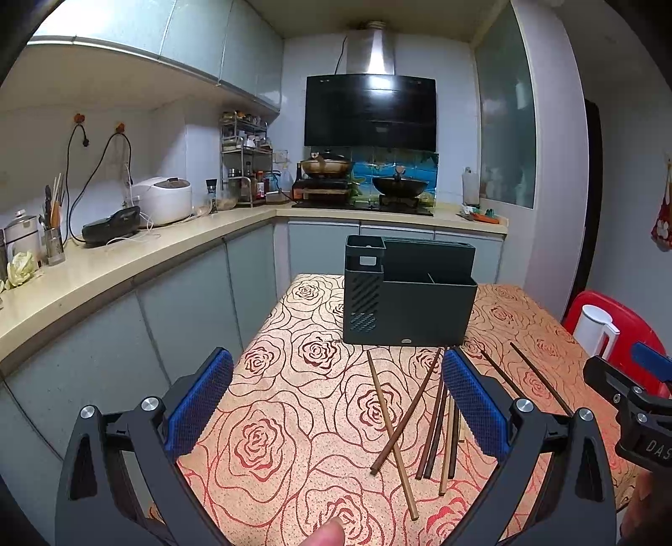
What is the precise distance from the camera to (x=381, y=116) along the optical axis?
1.374 metres

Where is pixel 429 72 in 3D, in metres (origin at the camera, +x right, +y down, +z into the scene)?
(0.644, -1.417, 1.275)

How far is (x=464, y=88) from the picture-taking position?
1268 mm

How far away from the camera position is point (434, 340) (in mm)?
399

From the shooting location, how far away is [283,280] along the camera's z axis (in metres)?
1.412

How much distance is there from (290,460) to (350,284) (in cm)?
24.9

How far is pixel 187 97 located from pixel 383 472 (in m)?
1.531

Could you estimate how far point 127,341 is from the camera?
45.6 centimetres

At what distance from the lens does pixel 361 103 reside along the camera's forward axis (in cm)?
135.9

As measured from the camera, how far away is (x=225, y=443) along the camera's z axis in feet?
0.732

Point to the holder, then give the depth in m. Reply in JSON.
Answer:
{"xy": [410, 303], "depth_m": 0.377}

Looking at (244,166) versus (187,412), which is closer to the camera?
(187,412)

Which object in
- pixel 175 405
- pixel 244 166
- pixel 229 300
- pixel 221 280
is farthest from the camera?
pixel 244 166

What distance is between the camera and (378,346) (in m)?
0.409

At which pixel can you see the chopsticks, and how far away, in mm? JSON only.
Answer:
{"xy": [434, 416], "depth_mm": 264}

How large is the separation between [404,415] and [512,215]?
1182 millimetres

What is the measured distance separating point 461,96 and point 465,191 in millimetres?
702

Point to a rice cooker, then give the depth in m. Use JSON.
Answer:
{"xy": [162, 200], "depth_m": 0.857}

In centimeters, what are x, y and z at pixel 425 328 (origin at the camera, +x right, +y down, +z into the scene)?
(14.4, 7.9, 39.1)

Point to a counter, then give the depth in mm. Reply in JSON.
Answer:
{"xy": [126, 261], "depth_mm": 473}

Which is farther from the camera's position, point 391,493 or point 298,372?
point 298,372
